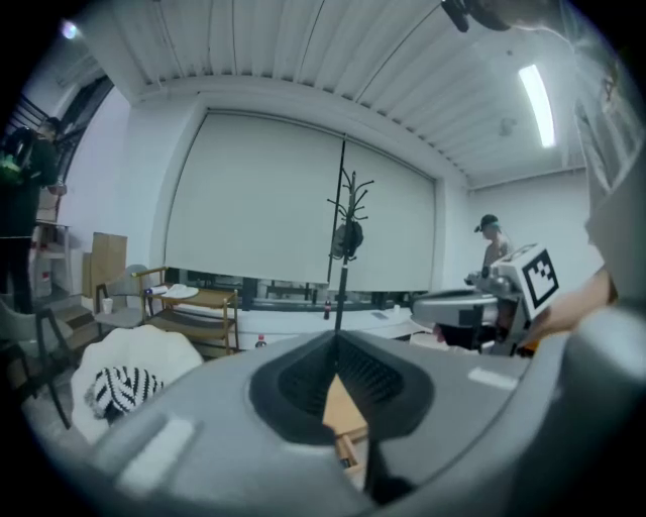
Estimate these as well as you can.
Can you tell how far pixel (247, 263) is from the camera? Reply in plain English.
1.32 metres or so.
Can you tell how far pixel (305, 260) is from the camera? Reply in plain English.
1.51 metres or so.
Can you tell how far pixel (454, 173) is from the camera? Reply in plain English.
2.01 metres or so.
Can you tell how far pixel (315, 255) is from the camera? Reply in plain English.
1.54 metres or so.
